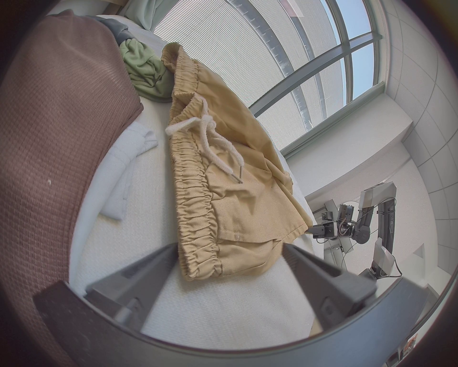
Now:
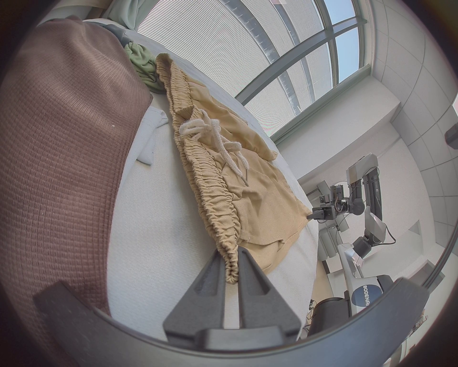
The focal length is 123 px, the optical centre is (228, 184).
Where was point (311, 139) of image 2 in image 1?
[321, 156]
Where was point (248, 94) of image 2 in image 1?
[261, 107]
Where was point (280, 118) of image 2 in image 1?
[291, 132]
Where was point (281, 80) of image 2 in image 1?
[294, 93]
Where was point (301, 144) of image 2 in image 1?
[310, 160]
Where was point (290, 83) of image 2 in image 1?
[303, 97]
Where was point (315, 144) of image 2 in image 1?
[325, 161]
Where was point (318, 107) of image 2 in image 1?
[330, 124]
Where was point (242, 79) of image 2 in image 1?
[255, 90]
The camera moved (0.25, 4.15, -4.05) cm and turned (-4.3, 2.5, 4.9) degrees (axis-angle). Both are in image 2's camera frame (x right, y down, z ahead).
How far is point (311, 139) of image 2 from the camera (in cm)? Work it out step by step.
In image 1: (321, 156)
Lens distortion: too large to triangulate
Depth by eye ≈ 176.0 cm
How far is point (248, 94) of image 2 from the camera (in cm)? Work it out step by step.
In image 1: (261, 107)
Lens distortion: too large to triangulate
Depth by eye ≈ 125.0 cm
